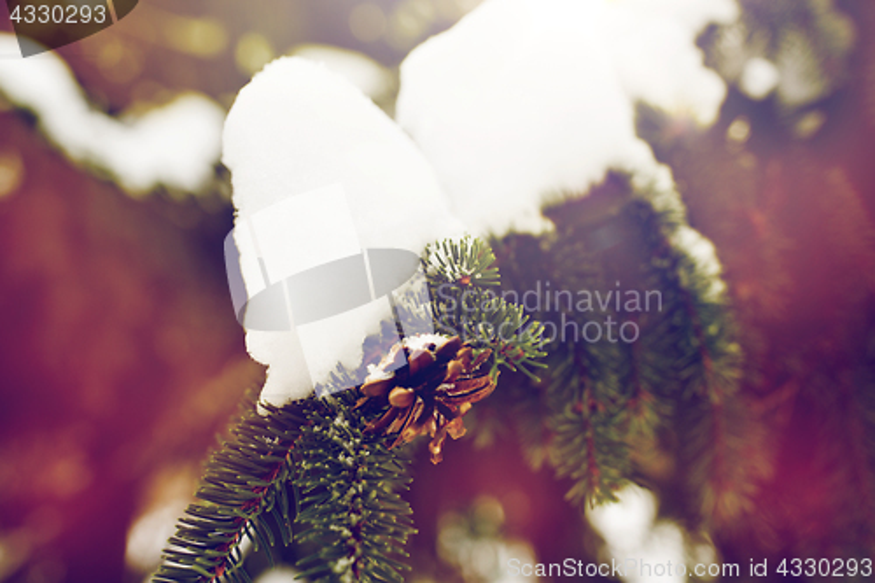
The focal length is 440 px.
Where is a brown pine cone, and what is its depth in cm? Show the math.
Pixel: (426, 389)
Endpoints: (366, 428), (490, 352)
Size in the image = √((490 − 366)² + (428 − 352)²) = 145 px
Real size ≈ 4.9 cm
Distance from the camera = focal length × real size ÷ size in the image = 440 × 4.9 ÷ 145 = 14.9 cm
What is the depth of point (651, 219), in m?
0.214
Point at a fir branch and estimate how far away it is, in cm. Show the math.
Pixel: (237, 499)
Endpoints: (189, 580), (293, 405)
Size in the image = √((293 − 189)² + (580 − 405)²) = 204 px
Real size ≈ 6.9 cm
Distance from the camera = focal length × real size ÷ size in the image = 440 × 6.9 ÷ 204 = 14.9 cm
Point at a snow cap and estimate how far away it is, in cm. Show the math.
Pixel: (321, 219)
Endpoints: (307, 394), (324, 69)
Size in the image = √((324 − 307)² + (394 − 69)²) = 325 px
Real size ≈ 12.2 cm
Distance from the camera = focal length × real size ÷ size in the image = 440 × 12.2 ÷ 325 = 16.5 cm
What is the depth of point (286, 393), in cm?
16.0
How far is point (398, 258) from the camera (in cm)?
16.6
